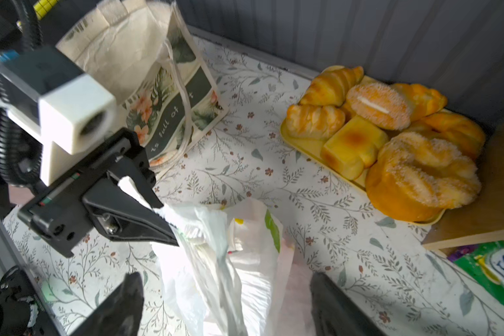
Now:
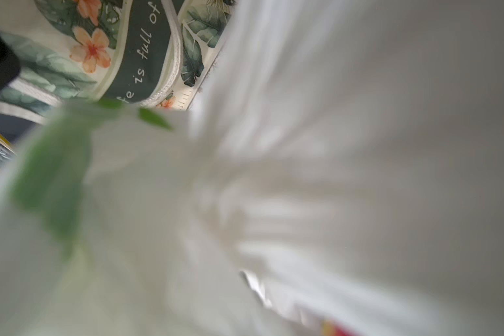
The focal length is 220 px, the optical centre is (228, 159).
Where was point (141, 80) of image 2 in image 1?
[155, 150]
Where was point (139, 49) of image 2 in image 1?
[160, 132]
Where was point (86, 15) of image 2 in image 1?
[144, 119]
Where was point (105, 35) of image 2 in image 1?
[148, 127]
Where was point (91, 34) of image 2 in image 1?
[141, 128]
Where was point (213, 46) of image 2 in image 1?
[202, 129]
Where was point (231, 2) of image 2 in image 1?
[220, 108]
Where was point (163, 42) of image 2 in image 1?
[173, 127]
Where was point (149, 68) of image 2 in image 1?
[161, 143]
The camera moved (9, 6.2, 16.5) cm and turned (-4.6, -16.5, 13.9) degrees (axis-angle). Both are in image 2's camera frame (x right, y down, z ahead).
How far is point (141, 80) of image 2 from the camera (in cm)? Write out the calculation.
Match in image 1: (155, 150)
Lens distortion: small, but non-square pixels can throw off triangulation
Depth ≈ 28.5 cm
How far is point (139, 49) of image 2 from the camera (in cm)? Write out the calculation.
Match in image 1: (160, 132)
Lens distortion: small, but non-square pixels can throw off triangulation
Depth ≈ 27.0 cm
